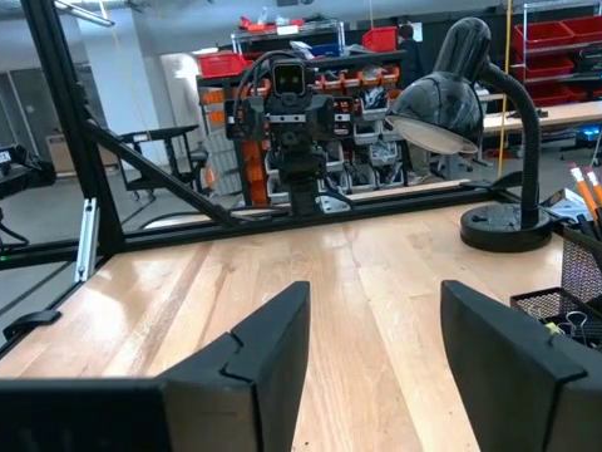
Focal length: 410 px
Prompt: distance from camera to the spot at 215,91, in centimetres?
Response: 270 centimetres.

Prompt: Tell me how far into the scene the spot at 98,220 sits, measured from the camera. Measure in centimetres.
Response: 73 centimetres.

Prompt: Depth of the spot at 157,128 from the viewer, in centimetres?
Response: 524 centimetres.

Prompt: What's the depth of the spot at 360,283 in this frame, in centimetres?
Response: 52 centimetres.

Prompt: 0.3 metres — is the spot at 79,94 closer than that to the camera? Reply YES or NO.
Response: NO.

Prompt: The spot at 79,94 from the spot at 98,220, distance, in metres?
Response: 0.21 metres.

